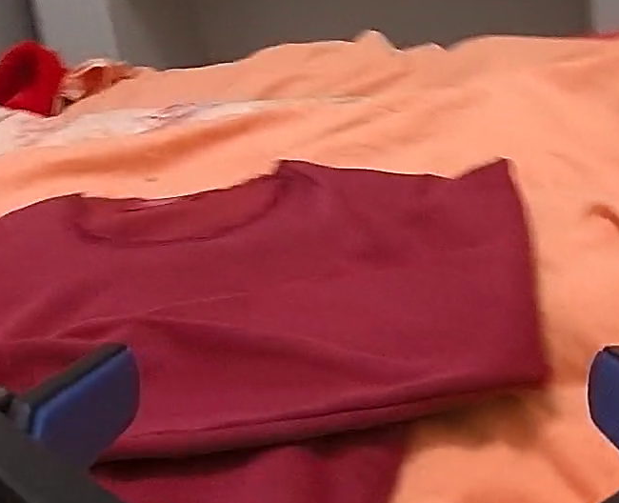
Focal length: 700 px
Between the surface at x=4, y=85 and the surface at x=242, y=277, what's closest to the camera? I'd say the surface at x=242, y=277.
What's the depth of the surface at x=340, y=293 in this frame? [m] Roughly 0.357 m from the viewpoint.
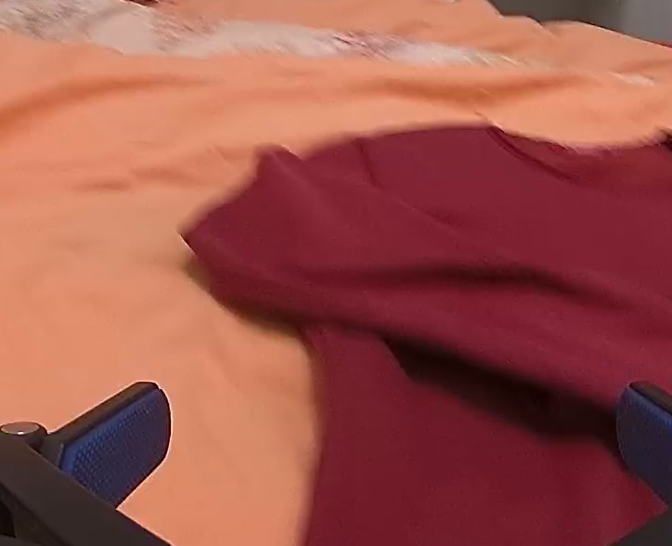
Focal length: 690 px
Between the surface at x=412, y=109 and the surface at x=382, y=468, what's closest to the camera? I'd say the surface at x=382, y=468.
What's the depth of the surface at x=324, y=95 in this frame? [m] Roughly 0.572 m from the viewpoint.
